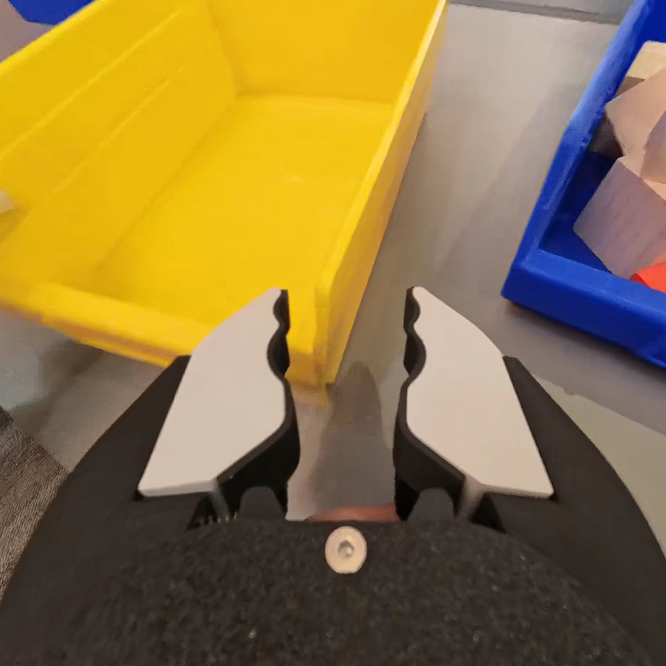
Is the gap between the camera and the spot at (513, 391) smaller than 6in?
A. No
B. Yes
B
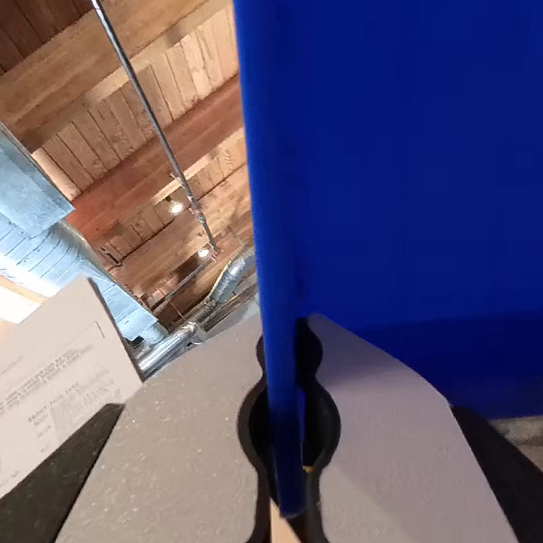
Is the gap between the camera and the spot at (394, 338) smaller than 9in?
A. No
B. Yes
B
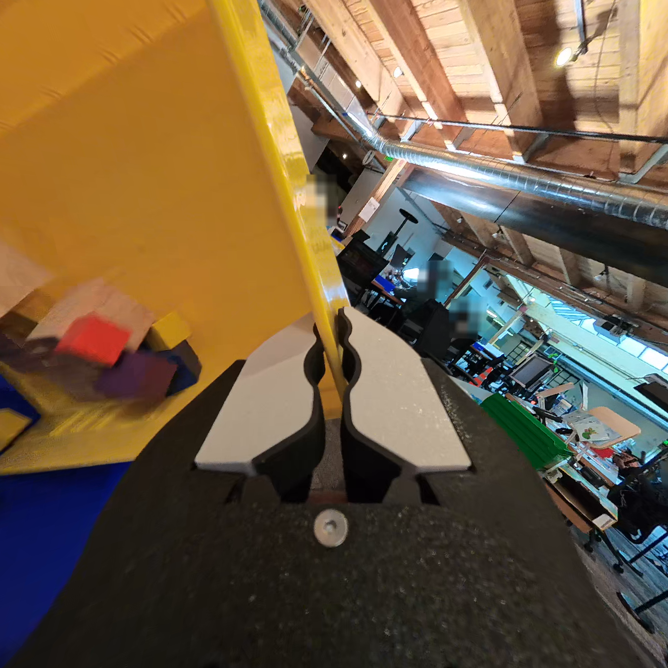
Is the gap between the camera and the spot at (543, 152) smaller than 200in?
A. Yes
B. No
A
